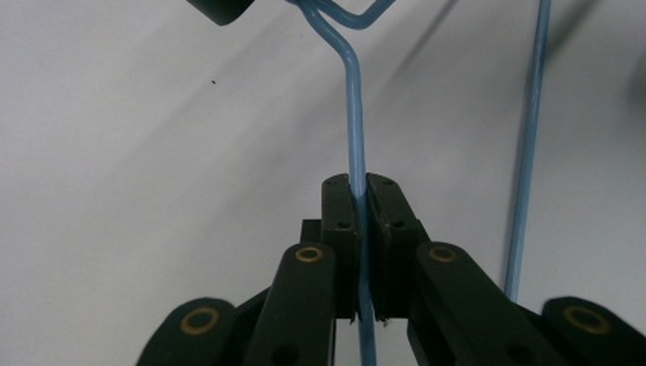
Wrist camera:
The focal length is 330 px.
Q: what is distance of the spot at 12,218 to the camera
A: 139 millimetres
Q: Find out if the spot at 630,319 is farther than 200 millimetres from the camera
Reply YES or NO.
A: NO
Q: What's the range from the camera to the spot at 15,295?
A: 130 millimetres
